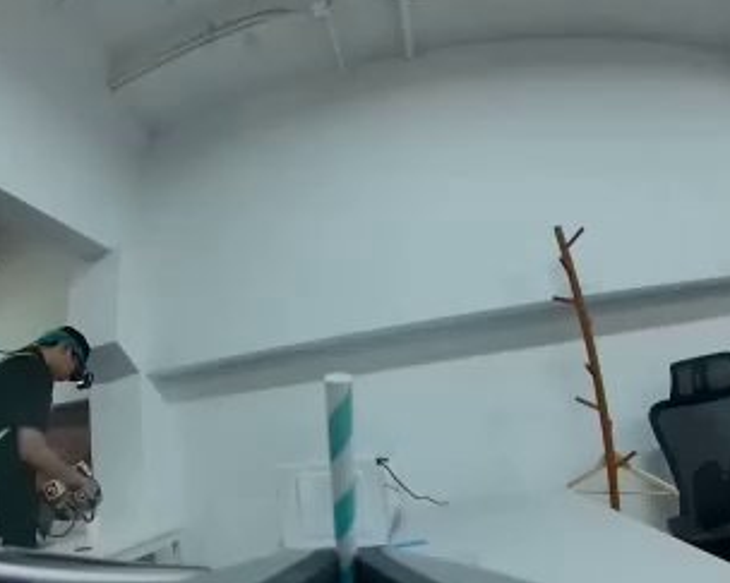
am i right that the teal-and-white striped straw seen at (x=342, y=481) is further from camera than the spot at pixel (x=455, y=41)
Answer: No
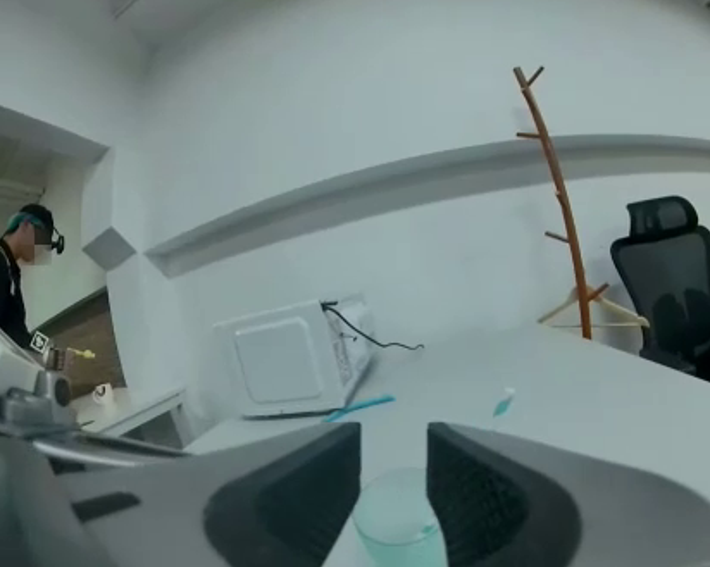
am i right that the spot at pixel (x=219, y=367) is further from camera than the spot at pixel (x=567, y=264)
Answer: Yes
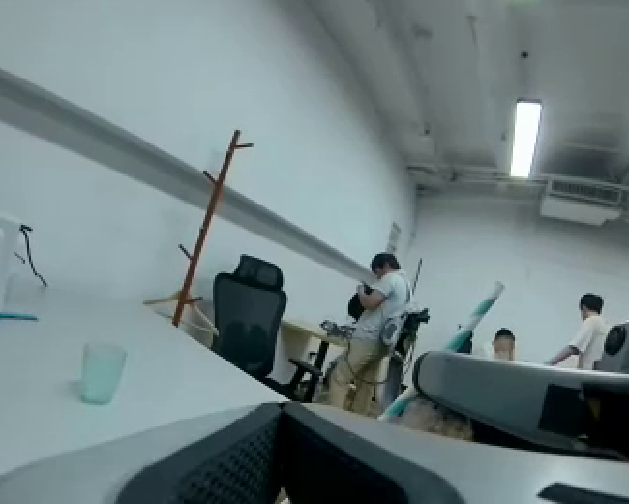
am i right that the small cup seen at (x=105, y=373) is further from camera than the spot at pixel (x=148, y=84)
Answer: No
